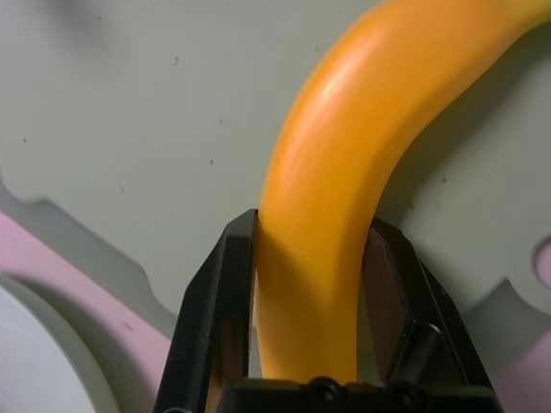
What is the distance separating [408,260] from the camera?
9.6cm

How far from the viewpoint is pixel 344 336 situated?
110mm

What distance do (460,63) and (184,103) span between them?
0.335ft

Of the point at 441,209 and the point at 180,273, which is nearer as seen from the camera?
the point at 441,209

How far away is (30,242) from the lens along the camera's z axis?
0.185 m

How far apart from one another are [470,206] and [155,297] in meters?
0.129

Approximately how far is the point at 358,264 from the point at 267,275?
27 mm

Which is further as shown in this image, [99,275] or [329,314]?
[99,275]

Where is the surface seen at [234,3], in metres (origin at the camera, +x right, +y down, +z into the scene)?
(-0.016, -0.078, 0.143)

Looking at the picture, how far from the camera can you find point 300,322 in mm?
107

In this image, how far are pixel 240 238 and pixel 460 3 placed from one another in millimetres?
83

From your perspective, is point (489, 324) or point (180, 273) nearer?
point (489, 324)

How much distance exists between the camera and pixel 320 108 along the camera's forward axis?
0.098 meters

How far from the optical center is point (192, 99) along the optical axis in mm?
152

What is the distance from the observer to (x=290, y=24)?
0.136 m

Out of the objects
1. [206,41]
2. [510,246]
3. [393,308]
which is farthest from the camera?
[206,41]

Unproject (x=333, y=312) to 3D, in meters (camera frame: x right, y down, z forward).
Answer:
(0.016, 0.030, 0.106)

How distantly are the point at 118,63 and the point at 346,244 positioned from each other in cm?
12.7

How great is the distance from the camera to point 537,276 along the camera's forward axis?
0.115 m

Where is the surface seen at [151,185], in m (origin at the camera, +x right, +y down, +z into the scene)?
(-0.053, -0.009, 0.161)

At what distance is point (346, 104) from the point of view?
0.096 m

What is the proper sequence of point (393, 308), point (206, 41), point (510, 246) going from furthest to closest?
point (206, 41) → point (510, 246) → point (393, 308)

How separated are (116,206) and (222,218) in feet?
0.172
